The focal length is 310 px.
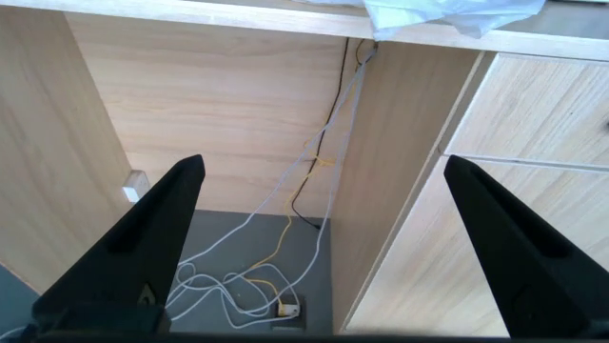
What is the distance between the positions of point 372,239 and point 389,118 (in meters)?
0.23

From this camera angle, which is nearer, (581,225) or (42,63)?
(581,225)

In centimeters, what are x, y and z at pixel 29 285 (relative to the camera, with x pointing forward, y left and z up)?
(73.2, 63.2, -23.8)

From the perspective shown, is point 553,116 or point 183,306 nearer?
point 553,116

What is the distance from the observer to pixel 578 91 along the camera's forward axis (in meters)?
0.30

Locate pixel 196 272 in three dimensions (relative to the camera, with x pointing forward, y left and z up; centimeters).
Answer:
(110.1, 37.6, -31.9)

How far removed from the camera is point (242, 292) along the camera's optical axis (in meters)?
1.06

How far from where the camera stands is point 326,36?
29.97 inches

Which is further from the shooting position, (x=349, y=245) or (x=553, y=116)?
(x=349, y=245)

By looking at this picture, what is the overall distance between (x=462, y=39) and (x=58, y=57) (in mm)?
873

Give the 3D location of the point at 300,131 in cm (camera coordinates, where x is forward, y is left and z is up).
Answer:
(96.2, 1.6, 14.8)

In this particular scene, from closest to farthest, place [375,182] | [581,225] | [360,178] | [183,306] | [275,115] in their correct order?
[581,225]
[375,182]
[360,178]
[275,115]
[183,306]

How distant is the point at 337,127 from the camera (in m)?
0.94

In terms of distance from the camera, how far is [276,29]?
260 millimetres

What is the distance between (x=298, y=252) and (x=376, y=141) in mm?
626

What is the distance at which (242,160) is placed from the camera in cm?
106.3

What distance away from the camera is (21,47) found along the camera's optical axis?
65.3 cm

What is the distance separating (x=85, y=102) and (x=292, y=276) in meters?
0.81

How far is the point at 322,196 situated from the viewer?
116.9cm

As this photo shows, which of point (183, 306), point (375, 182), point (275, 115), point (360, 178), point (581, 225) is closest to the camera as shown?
point (581, 225)

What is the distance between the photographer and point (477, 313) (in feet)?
2.31

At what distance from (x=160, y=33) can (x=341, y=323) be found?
0.88 m

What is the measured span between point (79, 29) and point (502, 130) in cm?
92.8
